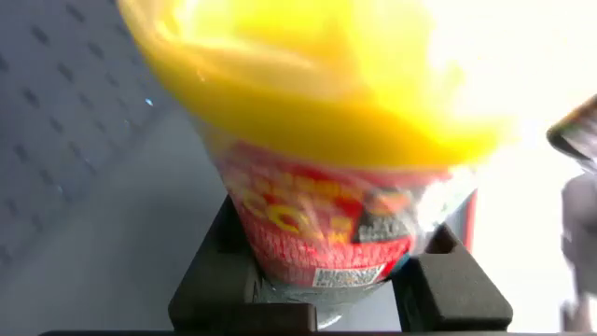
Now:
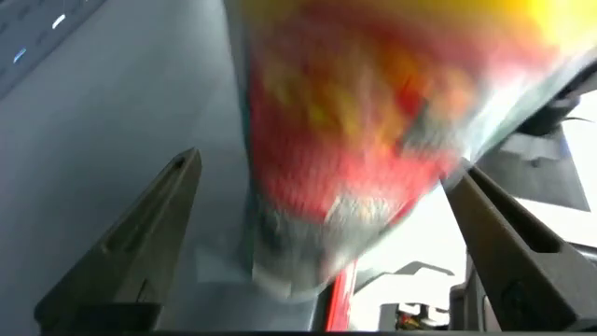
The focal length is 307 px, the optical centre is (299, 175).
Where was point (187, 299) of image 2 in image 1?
out of view
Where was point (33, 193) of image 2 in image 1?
[126, 278]
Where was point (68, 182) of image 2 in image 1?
[161, 269]
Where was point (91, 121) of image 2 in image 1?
[186, 197]
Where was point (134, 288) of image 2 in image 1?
on the gripper
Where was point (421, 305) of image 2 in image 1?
out of view
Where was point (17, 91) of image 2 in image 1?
[119, 155]
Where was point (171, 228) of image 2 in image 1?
on the gripper
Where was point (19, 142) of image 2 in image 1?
[117, 215]
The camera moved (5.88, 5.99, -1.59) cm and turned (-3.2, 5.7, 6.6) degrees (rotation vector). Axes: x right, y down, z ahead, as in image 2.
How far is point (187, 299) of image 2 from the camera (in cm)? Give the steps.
Same point in image 1: out of view, so can't triangulate
Estimated depth ≈ 19.1 cm
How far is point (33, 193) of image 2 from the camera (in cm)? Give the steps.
Same point in image 1: (126, 278)
Lens distortion: small
With the camera's turn undone = (126, 278) rotated by (3.2, -5.7, -6.6) degrees = (100, 287)
Parallax in y = 287 − 193 = 94 px
Pixels from centre = 287 − 175 = 112 px
Depth = (focal length × move down − pixels from centre × move ahead) ÷ parallax = (307 × 5.99 − 112 × (-1.59)) ÷ 94 = (1838.93 − (-178.08)) ÷ 94 = 2017.01 ÷ 94 = 21.5 cm
